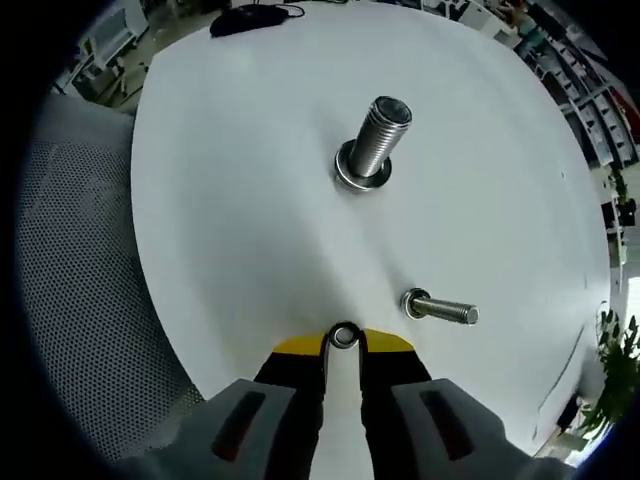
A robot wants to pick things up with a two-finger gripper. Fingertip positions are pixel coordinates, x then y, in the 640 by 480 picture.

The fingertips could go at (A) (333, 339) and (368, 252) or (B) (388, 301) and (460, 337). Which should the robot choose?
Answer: B

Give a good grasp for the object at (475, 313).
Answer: [[427, 334], [443, 278]]

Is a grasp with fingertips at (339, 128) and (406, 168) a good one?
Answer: Yes

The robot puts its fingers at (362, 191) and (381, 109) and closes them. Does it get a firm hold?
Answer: Yes

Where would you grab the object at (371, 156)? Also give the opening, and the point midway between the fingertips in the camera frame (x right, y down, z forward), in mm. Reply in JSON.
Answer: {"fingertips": [[336, 131], [406, 168]], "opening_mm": 42, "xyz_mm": [20, -47, 103]}

